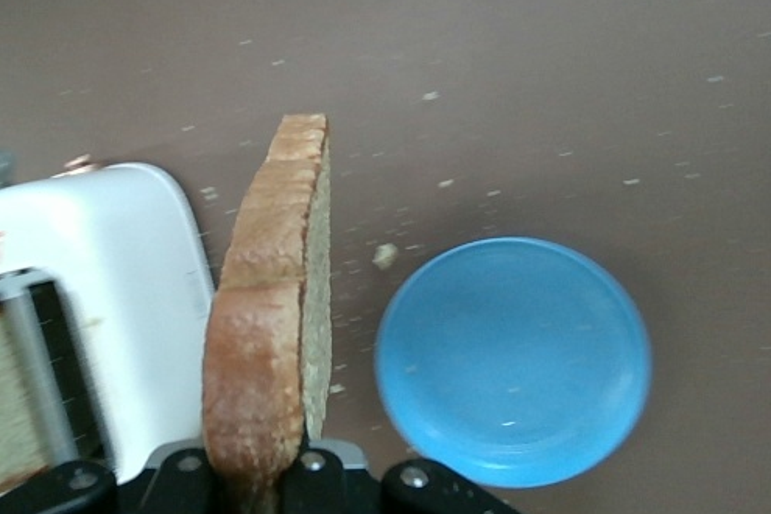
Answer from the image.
From this photo, how wide is the blue plate, in cm? A rough figure will do. Digits only. Answer: 20
